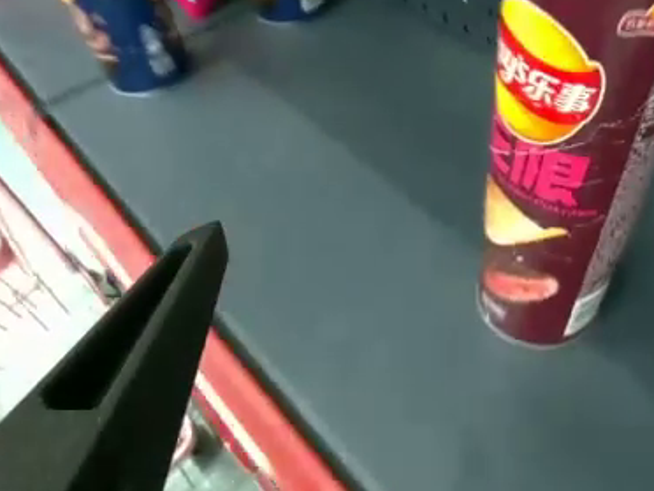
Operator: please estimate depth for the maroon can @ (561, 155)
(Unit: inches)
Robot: Roughly 7.5 inches from the viewpoint.
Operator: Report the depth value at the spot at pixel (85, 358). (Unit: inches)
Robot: Somewhere near 3.5 inches.
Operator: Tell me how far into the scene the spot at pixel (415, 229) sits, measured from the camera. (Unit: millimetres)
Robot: Looks like 362 millimetres.
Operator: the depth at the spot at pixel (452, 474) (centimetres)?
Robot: That's 26.4 centimetres.
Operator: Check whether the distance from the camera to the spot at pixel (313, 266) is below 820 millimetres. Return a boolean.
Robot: True
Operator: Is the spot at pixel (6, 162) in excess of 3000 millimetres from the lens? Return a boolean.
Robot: False
